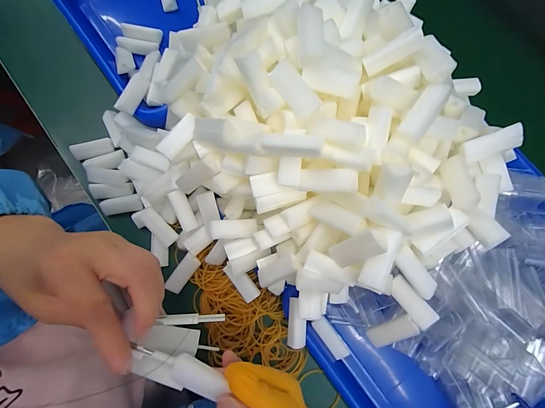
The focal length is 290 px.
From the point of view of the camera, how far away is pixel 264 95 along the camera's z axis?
23.3cm

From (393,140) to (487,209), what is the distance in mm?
104

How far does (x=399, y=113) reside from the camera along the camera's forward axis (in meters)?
0.25

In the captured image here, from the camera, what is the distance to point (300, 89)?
23.2 centimetres

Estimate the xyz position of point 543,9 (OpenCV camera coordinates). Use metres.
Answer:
(0.952, -0.684, 1.034)

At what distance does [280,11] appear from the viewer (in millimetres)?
240

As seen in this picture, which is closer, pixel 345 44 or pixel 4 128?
pixel 345 44

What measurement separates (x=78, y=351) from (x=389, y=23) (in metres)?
0.39

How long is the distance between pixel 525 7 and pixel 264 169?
1.37m

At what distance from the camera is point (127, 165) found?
32.7 centimetres

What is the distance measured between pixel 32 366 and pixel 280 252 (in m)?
0.21

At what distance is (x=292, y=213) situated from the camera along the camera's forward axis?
10.04 inches

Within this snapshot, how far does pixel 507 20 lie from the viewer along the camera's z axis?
3.597ft

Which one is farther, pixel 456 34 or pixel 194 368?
pixel 456 34

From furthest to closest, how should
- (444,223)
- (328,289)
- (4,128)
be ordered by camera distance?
(4,128)
(328,289)
(444,223)

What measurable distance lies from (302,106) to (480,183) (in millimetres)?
170

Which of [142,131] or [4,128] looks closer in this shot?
[142,131]

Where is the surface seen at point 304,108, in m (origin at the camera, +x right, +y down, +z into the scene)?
(0.026, -0.076, 0.235)

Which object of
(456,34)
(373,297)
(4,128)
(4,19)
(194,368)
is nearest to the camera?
(194,368)

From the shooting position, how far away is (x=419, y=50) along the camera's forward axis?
0.23 m

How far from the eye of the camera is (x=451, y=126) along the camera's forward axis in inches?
9.77

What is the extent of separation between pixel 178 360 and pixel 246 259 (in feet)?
0.38

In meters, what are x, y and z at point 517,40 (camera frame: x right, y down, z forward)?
(0.933, -0.624, 1.121)
